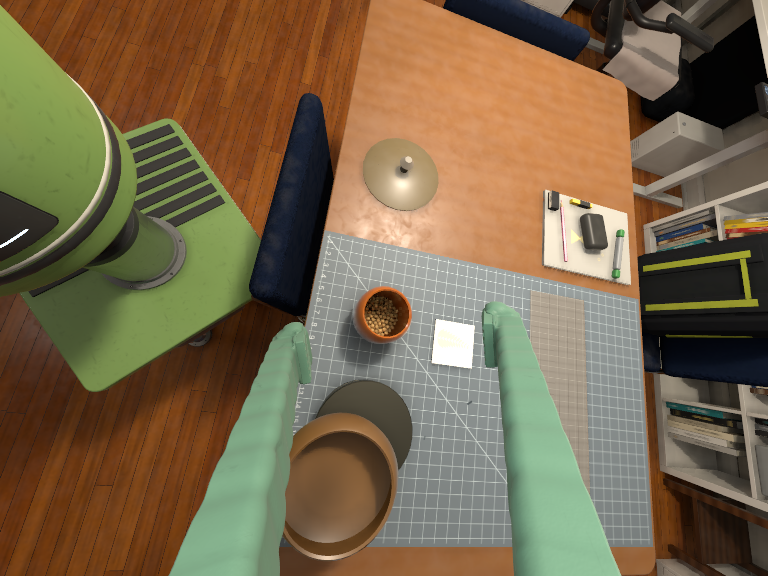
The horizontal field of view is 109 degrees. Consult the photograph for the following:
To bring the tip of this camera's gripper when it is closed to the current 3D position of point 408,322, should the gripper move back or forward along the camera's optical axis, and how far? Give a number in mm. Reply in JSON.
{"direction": "forward", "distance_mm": 262}

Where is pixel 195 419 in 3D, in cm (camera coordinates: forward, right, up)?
(110.6, -76.2, -53.2)

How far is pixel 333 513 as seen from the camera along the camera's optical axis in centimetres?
45.1

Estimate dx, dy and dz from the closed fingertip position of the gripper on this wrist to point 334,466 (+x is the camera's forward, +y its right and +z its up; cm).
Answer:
(23.3, -9.3, -26.3)

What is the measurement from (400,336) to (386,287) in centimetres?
9.2

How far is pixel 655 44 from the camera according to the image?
140.6 cm

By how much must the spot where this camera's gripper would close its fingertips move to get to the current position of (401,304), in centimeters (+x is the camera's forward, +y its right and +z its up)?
(32.5, 2.7, 0.6)

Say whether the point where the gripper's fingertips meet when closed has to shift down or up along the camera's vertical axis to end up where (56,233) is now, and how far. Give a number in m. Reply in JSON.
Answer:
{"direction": "up", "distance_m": 0.105}

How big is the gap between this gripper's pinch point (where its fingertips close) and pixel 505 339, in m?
0.095

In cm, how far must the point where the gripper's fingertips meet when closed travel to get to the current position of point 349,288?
36.1

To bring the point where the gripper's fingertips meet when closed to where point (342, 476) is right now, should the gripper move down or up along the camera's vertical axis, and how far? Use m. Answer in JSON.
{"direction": "down", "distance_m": 0.280}

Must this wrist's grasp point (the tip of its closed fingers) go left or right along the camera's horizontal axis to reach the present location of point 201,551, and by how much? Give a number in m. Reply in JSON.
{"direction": "left", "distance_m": 0.050}

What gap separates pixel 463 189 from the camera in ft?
2.275

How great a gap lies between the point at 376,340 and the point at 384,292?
0.368ft

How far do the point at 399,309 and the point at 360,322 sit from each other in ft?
0.373

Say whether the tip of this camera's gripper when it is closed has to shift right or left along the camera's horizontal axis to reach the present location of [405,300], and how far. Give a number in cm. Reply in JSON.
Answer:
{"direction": "right", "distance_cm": 3.0}

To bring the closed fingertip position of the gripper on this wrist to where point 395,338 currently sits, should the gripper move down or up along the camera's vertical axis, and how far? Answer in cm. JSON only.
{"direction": "down", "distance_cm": 5.0}

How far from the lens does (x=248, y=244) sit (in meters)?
0.777

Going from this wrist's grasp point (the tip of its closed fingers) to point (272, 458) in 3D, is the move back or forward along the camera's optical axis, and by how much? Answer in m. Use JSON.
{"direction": "back", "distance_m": 0.139}

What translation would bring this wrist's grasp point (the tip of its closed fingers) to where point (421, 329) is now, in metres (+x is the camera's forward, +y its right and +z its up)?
(0.369, 0.073, -0.052)
